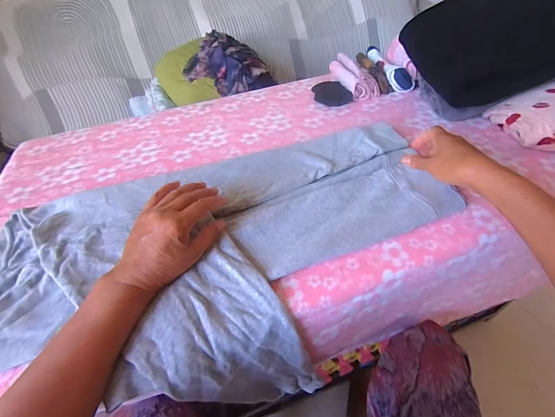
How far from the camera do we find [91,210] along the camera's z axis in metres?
0.417

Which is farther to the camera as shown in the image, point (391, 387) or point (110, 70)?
point (110, 70)

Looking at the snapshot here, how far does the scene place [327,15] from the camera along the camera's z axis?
4.531ft

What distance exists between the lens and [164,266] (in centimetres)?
30.4

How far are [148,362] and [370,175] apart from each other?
38.2 cm

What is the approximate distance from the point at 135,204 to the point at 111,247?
0.079 m

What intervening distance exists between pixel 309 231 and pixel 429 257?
0.156 m

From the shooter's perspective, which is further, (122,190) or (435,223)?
(122,190)

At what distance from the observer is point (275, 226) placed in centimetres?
38.3

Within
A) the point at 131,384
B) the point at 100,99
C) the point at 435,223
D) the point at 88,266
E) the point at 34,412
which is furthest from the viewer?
the point at 100,99

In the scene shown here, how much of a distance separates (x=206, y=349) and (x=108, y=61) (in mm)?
1367

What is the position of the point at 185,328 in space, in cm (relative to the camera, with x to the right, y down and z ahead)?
(-9.7, 12.7, 28.7)

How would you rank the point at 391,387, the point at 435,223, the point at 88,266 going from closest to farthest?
the point at 88,266
the point at 435,223
the point at 391,387

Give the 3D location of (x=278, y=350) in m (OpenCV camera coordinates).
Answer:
(0.001, 0.175, 0.336)

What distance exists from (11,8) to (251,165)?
5.201 ft

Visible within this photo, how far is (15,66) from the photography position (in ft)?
3.615

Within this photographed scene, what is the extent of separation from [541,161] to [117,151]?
0.803 meters

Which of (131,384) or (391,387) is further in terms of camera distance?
(391,387)

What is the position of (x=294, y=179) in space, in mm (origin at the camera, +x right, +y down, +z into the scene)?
(28, -48, 448)

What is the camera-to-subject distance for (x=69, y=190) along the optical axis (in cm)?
50.4

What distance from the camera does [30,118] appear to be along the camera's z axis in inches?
44.96

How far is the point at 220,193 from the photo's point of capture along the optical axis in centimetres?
44.5

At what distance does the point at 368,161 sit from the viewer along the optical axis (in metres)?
0.456
